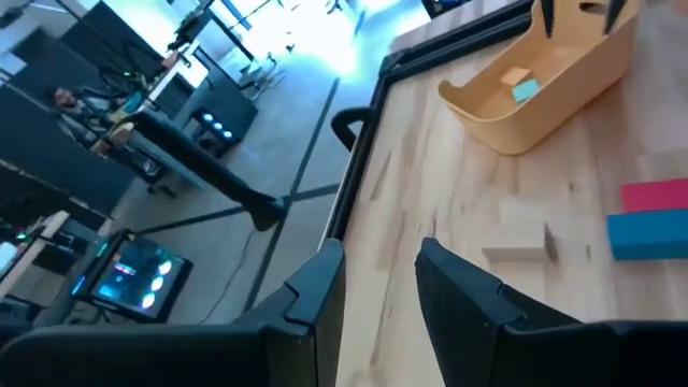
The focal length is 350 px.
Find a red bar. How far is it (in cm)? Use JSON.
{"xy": [658, 195], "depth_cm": 28.5}
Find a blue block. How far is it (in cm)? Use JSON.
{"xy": [648, 234], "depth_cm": 27.4}
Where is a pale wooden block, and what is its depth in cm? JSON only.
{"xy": [517, 241], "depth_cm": 33.4}
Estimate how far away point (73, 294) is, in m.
2.147
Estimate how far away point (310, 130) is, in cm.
279.5
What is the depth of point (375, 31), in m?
3.182
